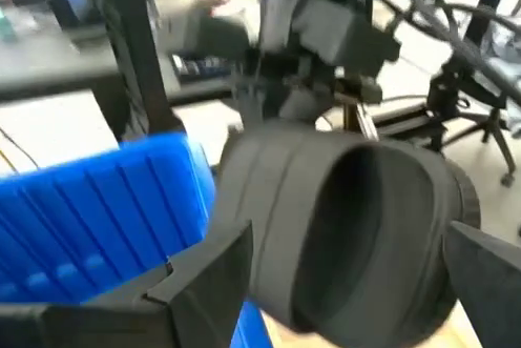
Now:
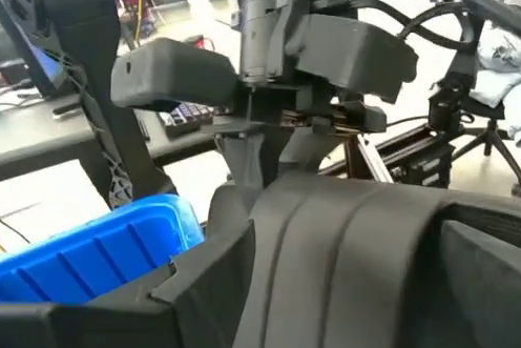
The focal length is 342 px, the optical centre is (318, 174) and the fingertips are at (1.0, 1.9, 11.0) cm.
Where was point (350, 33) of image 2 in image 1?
[340, 21]
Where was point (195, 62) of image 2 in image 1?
[218, 29]
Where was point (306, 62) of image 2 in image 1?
[306, 38]
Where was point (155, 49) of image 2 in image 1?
[189, 17]
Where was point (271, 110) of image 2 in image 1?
[277, 71]
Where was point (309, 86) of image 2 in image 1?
[308, 57]
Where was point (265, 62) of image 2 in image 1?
[276, 33]
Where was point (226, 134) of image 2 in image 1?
[239, 85]
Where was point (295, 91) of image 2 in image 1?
[298, 60]
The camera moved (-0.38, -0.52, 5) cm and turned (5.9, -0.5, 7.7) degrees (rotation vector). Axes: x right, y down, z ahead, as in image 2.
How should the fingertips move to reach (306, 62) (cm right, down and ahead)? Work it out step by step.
In image 1: (306, 38)
Lens distortion: small, but the shift is too small to rely on once the turn is undone
Depth by eye ≈ 17.6 cm
Right of the camera = (x − centre x) × depth ÷ focal length = (306 − 318) × 17.6 ÷ 342 = -0.6 cm
Down from the camera = (y − centre y) × depth ÷ focal length = (62 − 174) × 17.6 ÷ 342 = -5.8 cm
Offset = (right, down, depth) − fingertips = (-0.6, -5.8, 17.6) − (1.0, 1.9, 11.0) = (-1.6, -7.7, 6.6) cm
Would the fingertips close on that exact spot? no
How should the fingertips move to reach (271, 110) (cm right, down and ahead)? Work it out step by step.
In image 1: (277, 71)
Lens distortion: small
Corrected for the turn = (277, 71) rotated by (-5.9, 0.5, -7.7) degrees = (270, 114)
Parallax in y = 114 − 110 = 4 px, too small to triangulate
Depth by eye ≈ 20.3 cm
Right of the camera = (x − centre x) × depth ÷ focal length = (271 − 318) × 20.3 ÷ 342 = -2.8 cm
Down from the camera = (y − centre y) × depth ÷ focal length = (110 − 174) × 20.3 ÷ 342 = -3.8 cm
Offset = (right, down, depth) − fingertips = (-2.8, -3.8, 20.3) − (1.0, 1.9, 11.0) = (-3.8, -5.7, 9.3) cm
Would the fingertips close on that exact spot? no
